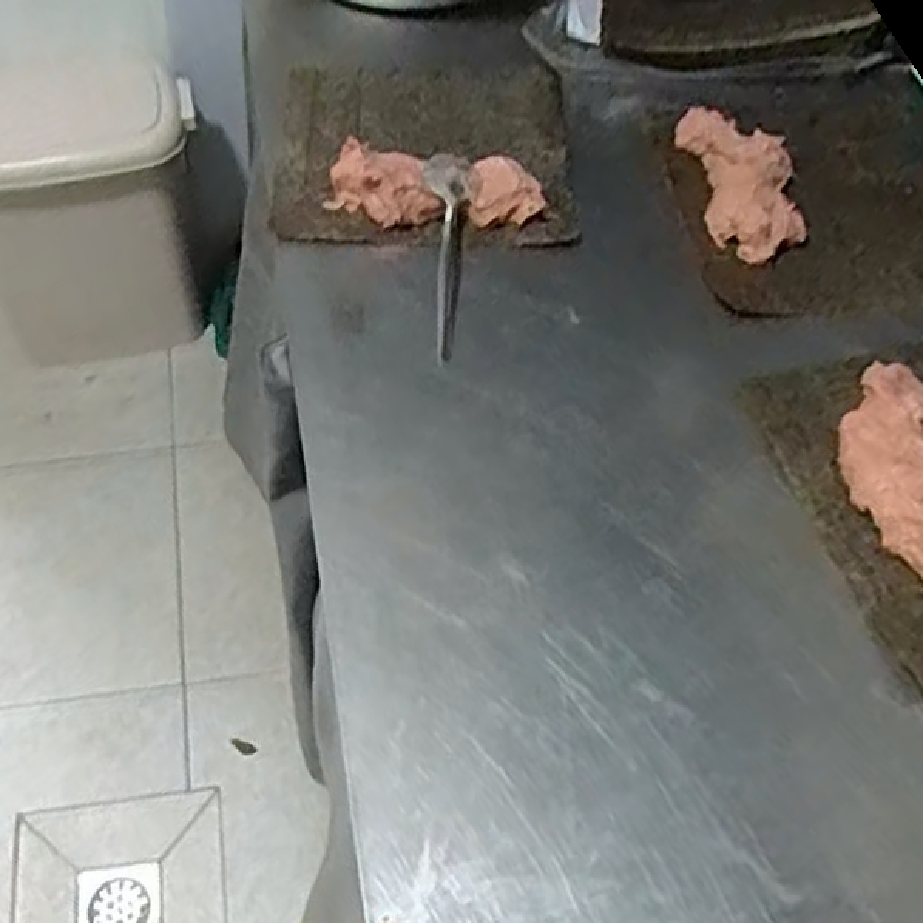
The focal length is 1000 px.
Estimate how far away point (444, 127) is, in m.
0.66
